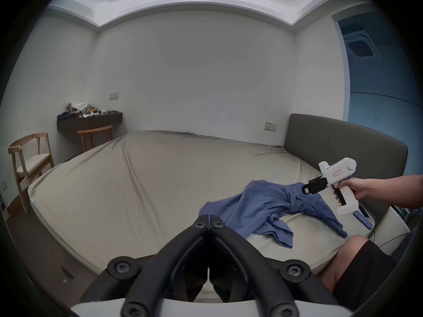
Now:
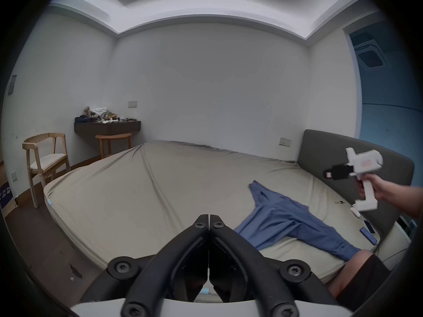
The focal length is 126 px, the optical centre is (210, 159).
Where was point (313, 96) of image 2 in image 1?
[299, 81]
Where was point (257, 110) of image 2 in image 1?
[241, 95]
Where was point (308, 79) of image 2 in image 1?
[293, 65]
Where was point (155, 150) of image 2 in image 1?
[136, 140]
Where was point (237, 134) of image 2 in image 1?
[220, 119]
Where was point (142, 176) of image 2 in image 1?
[120, 166]
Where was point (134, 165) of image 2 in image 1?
[113, 157]
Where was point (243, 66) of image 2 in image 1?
[226, 51]
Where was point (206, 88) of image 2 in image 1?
[187, 74]
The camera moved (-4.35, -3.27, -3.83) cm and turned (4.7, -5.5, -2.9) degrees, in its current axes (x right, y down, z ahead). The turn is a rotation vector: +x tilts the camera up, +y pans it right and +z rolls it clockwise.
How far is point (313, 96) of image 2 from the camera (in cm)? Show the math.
Match in image 1: (299, 81)
Lens distortion: too large to triangulate
Estimated depth ≈ 120.2 cm
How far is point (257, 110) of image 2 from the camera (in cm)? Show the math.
Match in image 1: (241, 95)
Lens distortion: too large to triangulate
Estimated depth ≈ 141.5 cm
